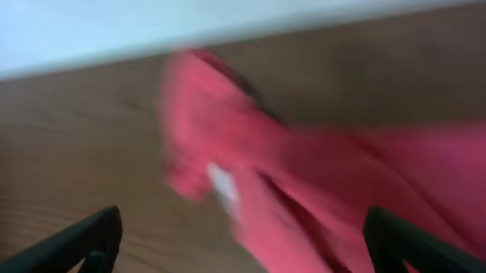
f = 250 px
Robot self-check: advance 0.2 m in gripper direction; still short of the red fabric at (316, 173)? Nope.
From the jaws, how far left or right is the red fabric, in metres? 0.080 m to the right.
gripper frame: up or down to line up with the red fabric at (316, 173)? Down.
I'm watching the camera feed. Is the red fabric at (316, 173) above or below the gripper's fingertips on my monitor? Above.
